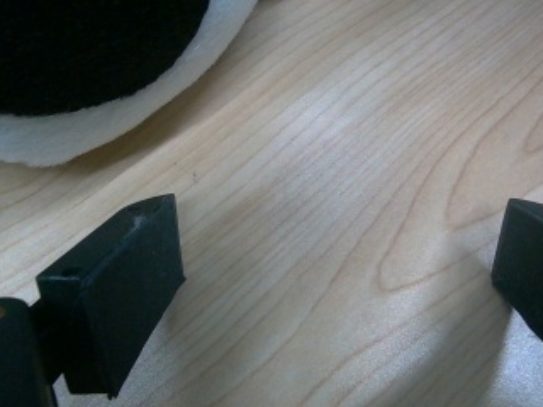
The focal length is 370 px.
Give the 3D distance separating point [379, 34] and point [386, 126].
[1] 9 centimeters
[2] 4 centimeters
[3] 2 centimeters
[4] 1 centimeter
2
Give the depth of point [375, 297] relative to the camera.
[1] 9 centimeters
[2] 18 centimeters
1
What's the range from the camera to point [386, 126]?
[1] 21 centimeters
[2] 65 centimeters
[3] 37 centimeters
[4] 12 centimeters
4
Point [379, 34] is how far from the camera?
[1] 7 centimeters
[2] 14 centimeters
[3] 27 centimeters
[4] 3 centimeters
2
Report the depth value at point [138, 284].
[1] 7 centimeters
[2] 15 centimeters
1
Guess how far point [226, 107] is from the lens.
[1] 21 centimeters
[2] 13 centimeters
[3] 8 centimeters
2
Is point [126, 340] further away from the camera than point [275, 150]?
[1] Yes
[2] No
2
